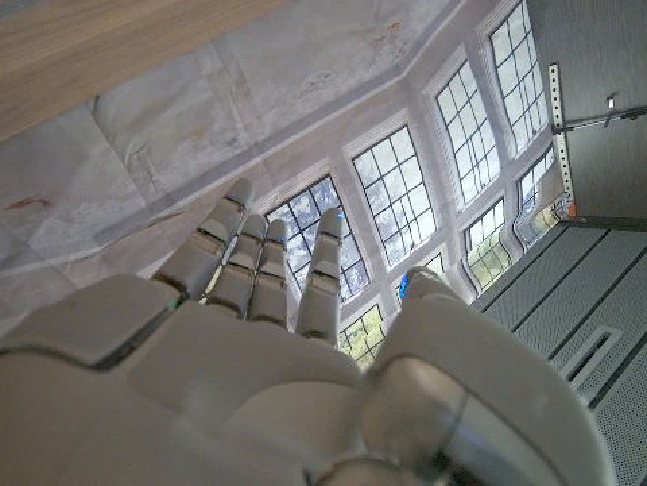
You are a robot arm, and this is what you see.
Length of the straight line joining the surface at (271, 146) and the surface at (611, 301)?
182.6cm
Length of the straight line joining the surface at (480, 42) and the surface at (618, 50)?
117.5cm
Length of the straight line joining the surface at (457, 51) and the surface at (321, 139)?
44.6cm
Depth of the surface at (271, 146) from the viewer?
58.8cm
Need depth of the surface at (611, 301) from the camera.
159.8cm
